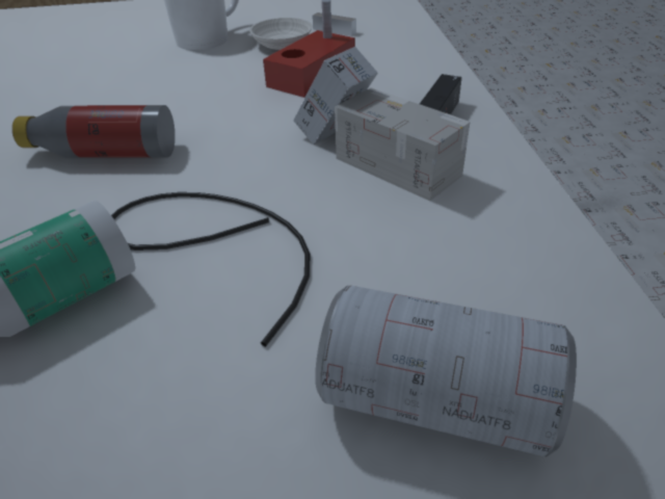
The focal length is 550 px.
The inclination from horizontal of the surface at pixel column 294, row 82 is 90 degrees.
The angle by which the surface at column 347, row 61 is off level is 33 degrees.
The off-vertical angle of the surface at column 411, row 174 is 0 degrees.
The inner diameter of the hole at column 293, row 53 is 0.028 metres.
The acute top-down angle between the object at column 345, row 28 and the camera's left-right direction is 31 degrees.
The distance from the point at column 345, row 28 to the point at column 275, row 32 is 0.096 metres.
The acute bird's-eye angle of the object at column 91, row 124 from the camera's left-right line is 3 degrees.
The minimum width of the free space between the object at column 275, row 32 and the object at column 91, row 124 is 0.229 metres.
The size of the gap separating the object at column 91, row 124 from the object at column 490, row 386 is 0.272 metres.
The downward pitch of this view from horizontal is 40 degrees.
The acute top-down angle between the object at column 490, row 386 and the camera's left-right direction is 17 degrees.
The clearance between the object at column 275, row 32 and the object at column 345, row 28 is 0.026 metres.
